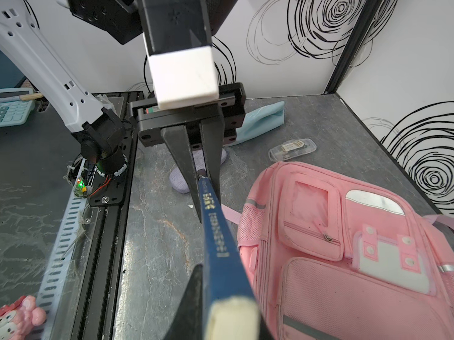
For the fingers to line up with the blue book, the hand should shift 0.4 cm to the right.
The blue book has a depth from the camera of 5.0 cm.
